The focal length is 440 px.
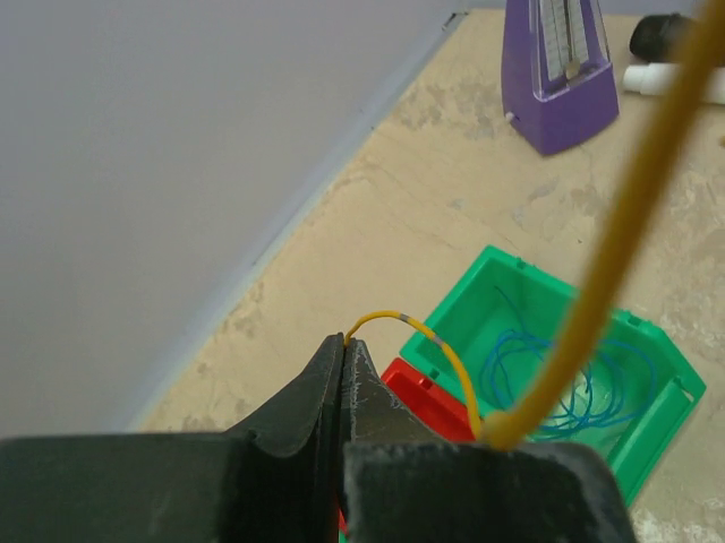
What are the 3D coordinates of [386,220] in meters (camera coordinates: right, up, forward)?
(0.021, 0.066, 0.531)

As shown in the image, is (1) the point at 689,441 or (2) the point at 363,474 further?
(1) the point at 689,441

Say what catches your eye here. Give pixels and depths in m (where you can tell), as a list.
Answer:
- green plastic bin (470, 311): 0.385 m
- thin blue cable (589, 421)
- thin yellow-orange cable (455, 361)

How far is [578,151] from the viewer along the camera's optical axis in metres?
0.48

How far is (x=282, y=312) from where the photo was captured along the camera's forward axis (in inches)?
20.44

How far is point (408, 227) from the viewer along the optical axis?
513 millimetres

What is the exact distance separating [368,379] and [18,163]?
0.42m

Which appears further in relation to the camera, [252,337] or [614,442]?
[252,337]

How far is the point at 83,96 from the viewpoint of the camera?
389mm

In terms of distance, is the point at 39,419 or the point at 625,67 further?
the point at 625,67

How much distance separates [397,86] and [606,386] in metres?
0.50

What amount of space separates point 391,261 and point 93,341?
1.104 ft

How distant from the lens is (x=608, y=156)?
461mm

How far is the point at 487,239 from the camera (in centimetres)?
46.6

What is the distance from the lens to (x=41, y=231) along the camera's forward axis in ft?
1.33

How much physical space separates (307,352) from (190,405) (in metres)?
0.15

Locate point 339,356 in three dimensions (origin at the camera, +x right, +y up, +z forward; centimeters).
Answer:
(-0.8, -2.2, 12.1)

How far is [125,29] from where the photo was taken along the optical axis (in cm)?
39.3
